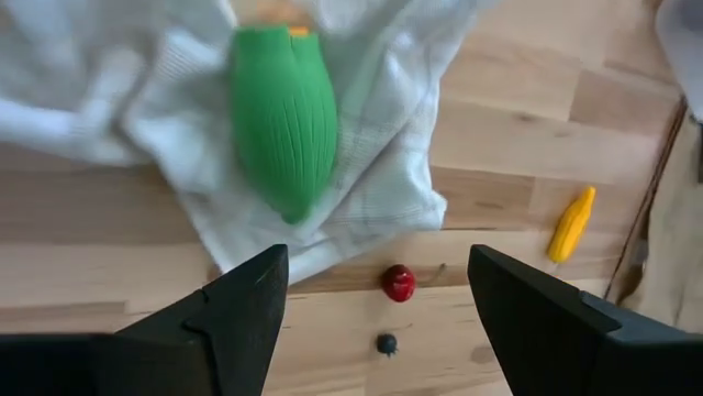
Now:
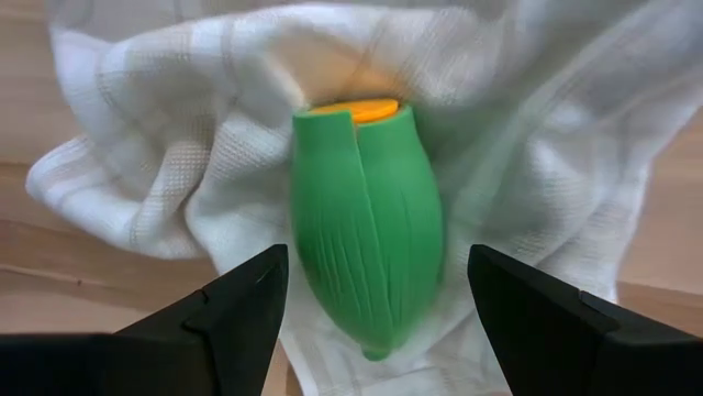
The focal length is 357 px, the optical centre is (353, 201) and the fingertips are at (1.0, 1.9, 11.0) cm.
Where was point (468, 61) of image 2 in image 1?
[347, 3]
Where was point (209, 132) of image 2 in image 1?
[148, 43]
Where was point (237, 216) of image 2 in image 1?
[177, 120]
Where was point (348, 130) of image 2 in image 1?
[287, 42]
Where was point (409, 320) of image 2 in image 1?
[317, 193]
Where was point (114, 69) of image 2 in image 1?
out of view
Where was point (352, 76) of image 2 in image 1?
[272, 8]
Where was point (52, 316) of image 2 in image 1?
out of view
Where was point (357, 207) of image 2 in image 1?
[298, 104]
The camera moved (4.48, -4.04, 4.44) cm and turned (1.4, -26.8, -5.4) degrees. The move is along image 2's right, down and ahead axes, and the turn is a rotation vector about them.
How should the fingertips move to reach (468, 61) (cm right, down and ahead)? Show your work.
In image 1: (347, 3)
Lens distortion: small
Corrected for the turn = (347, 3) rotated by (-1.4, 26.8, 5.4) degrees = (546, 0)
Disparity in x = 546 - 468 = 78 px
Pixels from centre = 546 - 353 = 193 px
Depth = (focal length * move right - pixels from centre * move ahead) / disparity = (357 * 4.48 - 193 * 4.44) / 78 = (1599.36 - 856.92) / 78 = 742.44 / 78 = 9.5 cm
Right of the camera = (x - centre x) * depth / focal length = (468 - 353) * 9.5 / 357 = 3.1 cm
Down from the camera = (y - centre y) * depth / focal length = (61 - 201) * 9.5 / 357 = -3.7 cm
From the fingertips = (right, down, depth) - fingertips = (3.1, -3.7, 9.5) - (1.0, 1.9, 11.0) = (2.1, -5.6, -1.5) cm
Would closing now pinch that exact spot? no
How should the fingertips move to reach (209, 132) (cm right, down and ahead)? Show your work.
In image 1: (148, 43)
Lens distortion: small
Corrected for the turn = (148, 43) rotated by (-1.4, 26.8, 5.4) degrees = (347, 63)
Disparity in x = 347 - 209 = 138 px
Pixels from centre = 347 - 353 = -6 px
Depth = (focal length * move right - pixels from centre * move ahead) / disparity = (357 * 4.48 - (-6) * 4.44) / 138 = (1599.36 - (-26.64)) / 138 = 1626 / 138 = 11.8 cm
Right of the camera = (x - centre x) * depth / focal length = (209 - 353) * 11.8 / 357 = -4.8 cm
Down from the camera = (y - centre y) * depth / focal length = (132 - 201) * 11.8 / 357 = -2.3 cm
From the fingertips = (right, down, depth) - fingertips = (-4.8, -2.3, 11.8) - (1.0, 1.9, 11.0) = (-5.8, -4.2, 0.8) cm
Would closing now pinch that exact spot? no
